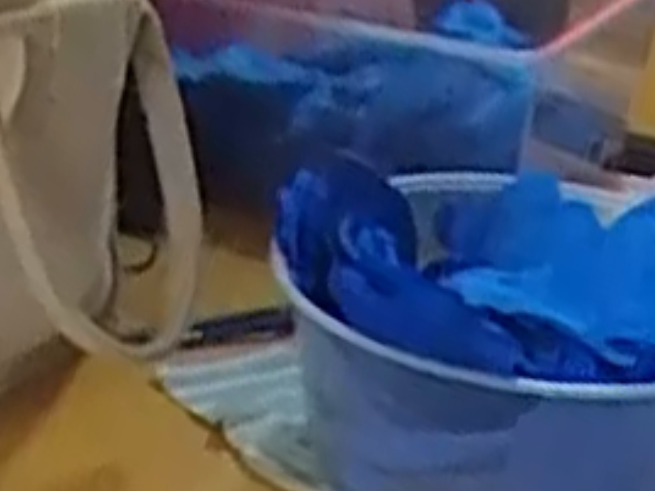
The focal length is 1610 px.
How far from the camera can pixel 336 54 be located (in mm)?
1007

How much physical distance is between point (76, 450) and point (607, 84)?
83.7 centimetres

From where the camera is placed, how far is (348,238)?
709 millimetres

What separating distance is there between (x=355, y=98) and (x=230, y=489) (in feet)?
1.175

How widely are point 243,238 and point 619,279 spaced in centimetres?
31.8

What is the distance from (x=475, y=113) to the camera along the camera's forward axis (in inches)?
38.13

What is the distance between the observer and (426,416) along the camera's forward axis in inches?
25.06

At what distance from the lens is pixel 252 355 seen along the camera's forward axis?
82.6 centimetres

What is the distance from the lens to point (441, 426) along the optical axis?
637 millimetres

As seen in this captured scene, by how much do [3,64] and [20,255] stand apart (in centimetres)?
8.4

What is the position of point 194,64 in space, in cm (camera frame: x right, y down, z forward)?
(-8.6, -11.7, 104.9)

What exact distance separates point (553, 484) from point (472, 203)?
0.631ft

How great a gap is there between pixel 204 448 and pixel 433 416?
161 mm

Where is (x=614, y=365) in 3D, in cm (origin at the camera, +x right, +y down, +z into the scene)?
(13.0, 5.4, 72.2)

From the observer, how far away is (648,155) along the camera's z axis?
47.44 inches

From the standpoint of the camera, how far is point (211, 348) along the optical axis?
32.87 inches

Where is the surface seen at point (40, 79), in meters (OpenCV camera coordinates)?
(-0.118, -0.068, 0.665)

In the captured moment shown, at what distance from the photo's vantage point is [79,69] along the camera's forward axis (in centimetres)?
68.2

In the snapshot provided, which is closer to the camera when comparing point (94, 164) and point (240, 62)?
point (94, 164)
